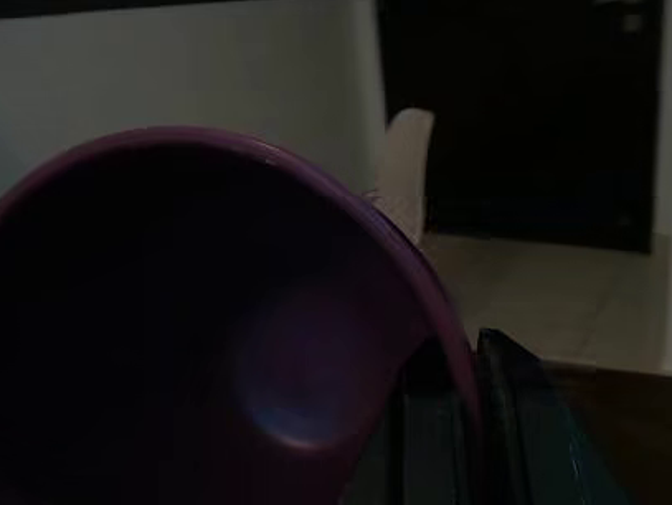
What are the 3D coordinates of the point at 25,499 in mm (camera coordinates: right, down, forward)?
(-52, 42, 116)

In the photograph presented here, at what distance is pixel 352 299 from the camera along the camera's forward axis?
136 millimetres

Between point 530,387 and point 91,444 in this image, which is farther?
point 91,444

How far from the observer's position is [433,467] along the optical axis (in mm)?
74

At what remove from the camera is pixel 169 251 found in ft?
0.410

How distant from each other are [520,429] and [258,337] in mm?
79

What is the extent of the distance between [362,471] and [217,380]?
77mm

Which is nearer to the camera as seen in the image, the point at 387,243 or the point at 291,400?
the point at 387,243

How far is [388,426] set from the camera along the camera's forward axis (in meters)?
0.081

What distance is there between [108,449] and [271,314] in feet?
0.136

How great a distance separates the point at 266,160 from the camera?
8.6cm

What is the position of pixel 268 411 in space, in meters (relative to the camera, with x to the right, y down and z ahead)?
(-0.015, 0.036, 0.149)

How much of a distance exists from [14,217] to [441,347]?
0.208 ft

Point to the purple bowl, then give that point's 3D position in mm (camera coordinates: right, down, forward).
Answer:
(156, 406), at (-37, 32, 141)

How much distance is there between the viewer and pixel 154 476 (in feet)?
0.447

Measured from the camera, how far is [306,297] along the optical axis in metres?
0.141

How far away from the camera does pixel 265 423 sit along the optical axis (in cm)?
14.9
